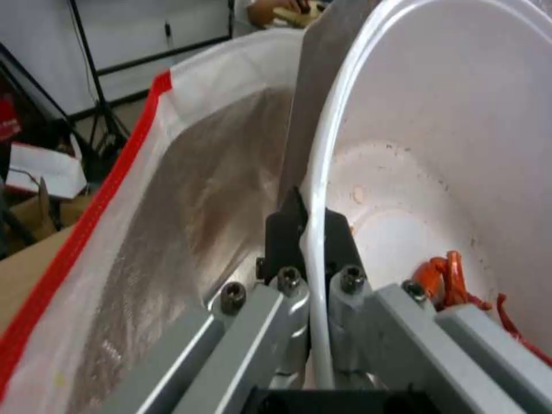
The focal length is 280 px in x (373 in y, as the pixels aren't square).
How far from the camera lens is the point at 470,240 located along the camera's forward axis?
0.229m

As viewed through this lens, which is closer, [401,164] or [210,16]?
[401,164]

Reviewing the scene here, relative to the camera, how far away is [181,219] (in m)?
0.194

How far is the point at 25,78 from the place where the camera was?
2.013 metres

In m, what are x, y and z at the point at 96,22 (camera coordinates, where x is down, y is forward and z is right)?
(-1.117, 2.218, -1.437)

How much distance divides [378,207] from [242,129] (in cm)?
11.4

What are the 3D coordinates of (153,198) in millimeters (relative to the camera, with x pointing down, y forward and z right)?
(-4, 159, -69)

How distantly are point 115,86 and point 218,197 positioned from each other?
2756 mm

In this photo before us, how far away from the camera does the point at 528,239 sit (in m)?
0.210

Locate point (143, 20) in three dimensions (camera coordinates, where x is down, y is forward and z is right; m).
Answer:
(-1.233, 2.433, -1.158)

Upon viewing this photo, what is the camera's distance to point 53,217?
133.3 cm

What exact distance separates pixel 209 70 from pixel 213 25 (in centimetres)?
307.4

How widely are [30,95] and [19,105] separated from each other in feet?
0.789

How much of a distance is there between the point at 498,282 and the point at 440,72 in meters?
0.136

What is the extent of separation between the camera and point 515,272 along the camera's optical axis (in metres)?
0.216

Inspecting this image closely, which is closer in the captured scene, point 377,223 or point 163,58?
point 377,223

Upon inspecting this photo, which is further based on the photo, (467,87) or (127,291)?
(467,87)

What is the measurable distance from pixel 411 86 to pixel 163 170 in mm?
174

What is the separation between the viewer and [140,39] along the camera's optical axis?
8.131 feet

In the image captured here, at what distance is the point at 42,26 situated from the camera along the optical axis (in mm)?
2028

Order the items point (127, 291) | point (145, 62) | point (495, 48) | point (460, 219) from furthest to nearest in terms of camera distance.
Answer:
point (145, 62), point (460, 219), point (495, 48), point (127, 291)

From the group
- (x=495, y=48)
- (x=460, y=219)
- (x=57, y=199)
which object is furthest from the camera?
(x=57, y=199)

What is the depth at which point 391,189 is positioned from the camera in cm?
22.2
